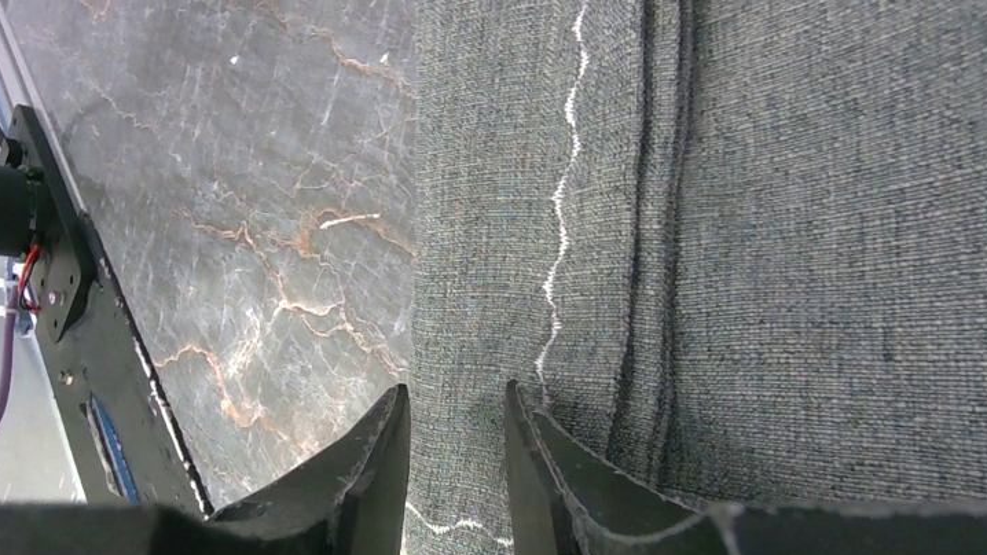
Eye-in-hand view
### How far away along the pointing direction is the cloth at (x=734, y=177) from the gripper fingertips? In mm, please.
35 mm

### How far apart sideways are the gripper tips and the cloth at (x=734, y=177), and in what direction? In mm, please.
Right by 66 mm

